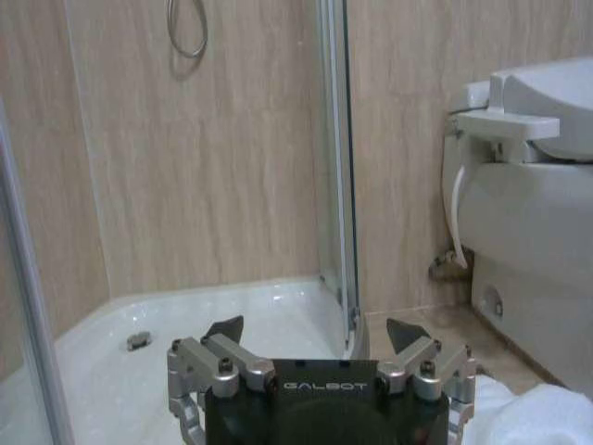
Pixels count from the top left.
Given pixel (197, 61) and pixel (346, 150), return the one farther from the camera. pixel (197, 61)
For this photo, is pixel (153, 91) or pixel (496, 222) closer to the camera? pixel (496, 222)
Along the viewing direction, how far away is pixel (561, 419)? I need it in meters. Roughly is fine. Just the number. 0.47
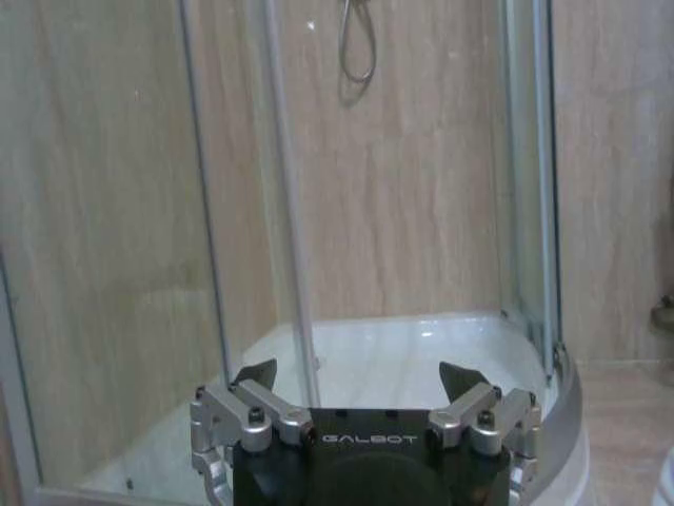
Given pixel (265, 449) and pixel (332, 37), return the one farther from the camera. pixel (332, 37)
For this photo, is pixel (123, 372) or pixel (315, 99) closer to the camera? pixel (123, 372)
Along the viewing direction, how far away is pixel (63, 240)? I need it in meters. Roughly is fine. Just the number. 0.50
